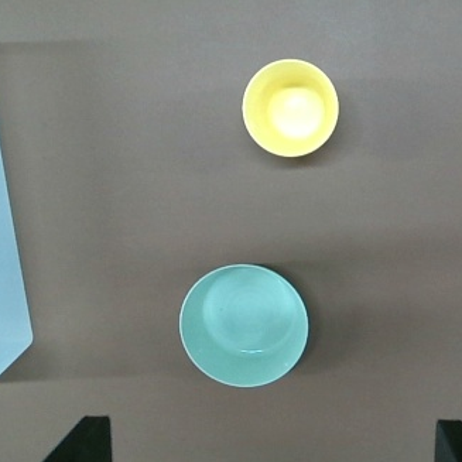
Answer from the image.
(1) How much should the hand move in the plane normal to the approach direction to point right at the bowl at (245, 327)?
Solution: 2.2 in left, 3.1 in down
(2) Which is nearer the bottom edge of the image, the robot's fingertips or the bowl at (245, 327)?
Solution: The robot's fingertips
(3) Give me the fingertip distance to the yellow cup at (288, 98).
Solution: About 14.7 in
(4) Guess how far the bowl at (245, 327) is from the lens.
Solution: About 21.7 in
